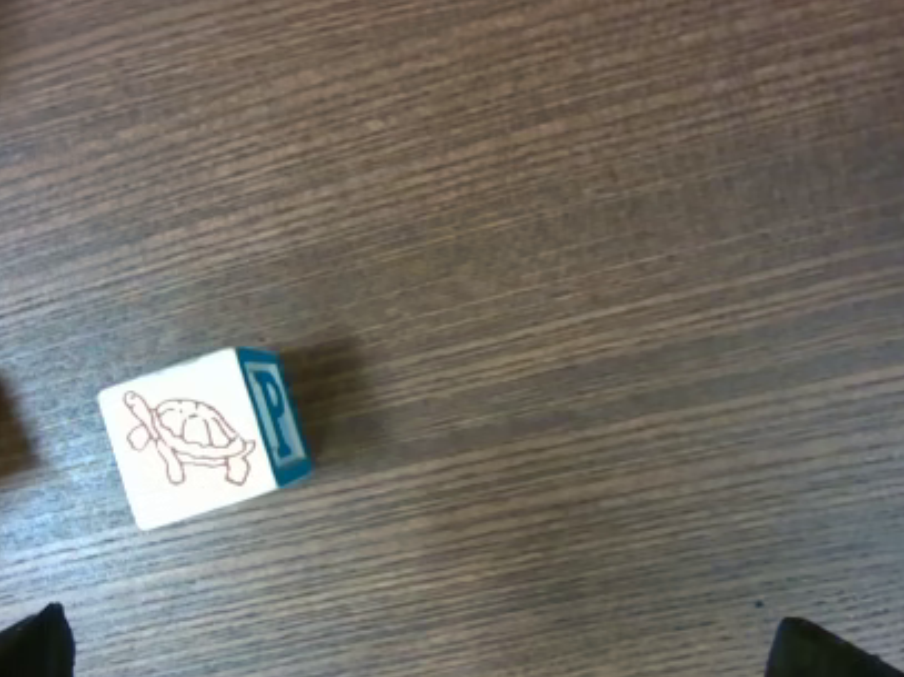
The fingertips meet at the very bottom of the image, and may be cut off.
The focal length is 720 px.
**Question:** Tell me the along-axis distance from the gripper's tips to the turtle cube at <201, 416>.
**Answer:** 5.5 centimetres forward.

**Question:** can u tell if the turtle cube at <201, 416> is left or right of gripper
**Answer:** Left, that's it.

